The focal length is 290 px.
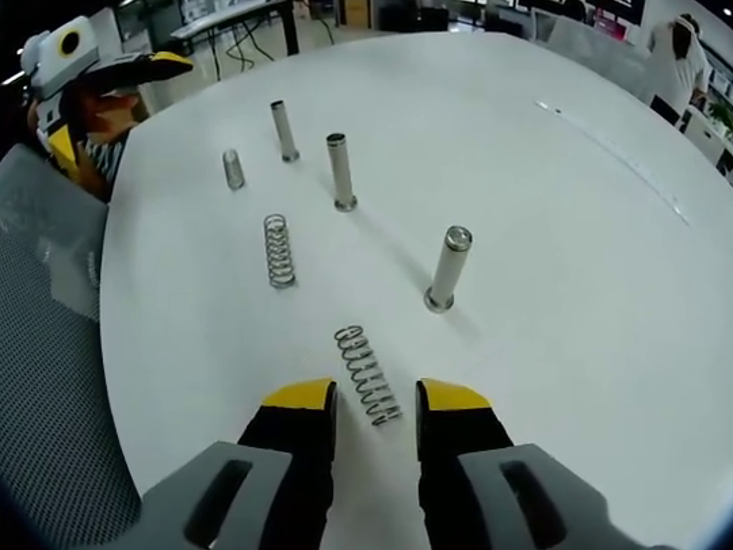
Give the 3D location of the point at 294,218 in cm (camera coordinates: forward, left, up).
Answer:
(20.3, 5.2, 4.1)

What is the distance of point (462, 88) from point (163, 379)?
0.460 m

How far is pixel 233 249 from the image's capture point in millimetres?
191

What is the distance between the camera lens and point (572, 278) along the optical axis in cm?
16.2

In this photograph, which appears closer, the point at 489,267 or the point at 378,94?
the point at 489,267

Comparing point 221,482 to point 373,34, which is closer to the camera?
point 221,482

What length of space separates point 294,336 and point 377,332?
0.046 meters

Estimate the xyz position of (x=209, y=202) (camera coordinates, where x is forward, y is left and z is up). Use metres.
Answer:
(0.221, 0.139, 0.062)

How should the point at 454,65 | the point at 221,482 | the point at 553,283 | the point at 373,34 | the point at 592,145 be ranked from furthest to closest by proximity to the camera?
the point at 373,34
the point at 454,65
the point at 592,145
the point at 553,283
the point at 221,482

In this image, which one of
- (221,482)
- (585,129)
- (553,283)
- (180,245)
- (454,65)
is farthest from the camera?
(454,65)

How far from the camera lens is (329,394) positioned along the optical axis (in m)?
0.097

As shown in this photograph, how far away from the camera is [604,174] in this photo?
22.5cm

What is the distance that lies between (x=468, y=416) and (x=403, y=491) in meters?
0.068

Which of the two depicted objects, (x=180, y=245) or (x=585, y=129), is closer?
(x=180, y=245)

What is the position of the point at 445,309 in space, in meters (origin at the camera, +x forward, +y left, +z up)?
(0.159, -0.044, -0.020)

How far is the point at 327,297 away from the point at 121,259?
20.7cm

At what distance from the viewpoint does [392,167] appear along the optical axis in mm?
229

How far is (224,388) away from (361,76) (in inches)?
16.96

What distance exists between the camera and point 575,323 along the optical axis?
0.478ft

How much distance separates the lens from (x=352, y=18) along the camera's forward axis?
11.711ft

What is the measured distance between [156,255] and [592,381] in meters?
0.328

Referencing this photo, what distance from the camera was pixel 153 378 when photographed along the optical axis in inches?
5.50

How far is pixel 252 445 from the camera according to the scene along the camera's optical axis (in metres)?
0.069
